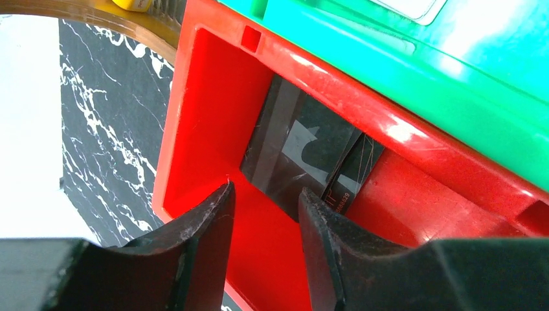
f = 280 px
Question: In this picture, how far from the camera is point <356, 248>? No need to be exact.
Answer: 7 cm

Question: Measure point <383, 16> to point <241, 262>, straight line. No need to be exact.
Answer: 14 cm

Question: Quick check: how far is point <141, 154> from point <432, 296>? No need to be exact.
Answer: 32 cm

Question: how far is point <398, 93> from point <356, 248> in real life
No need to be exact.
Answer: 4 cm

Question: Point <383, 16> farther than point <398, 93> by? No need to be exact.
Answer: 6 cm

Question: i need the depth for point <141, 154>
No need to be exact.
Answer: 31 cm

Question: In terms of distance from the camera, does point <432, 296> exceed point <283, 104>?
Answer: no

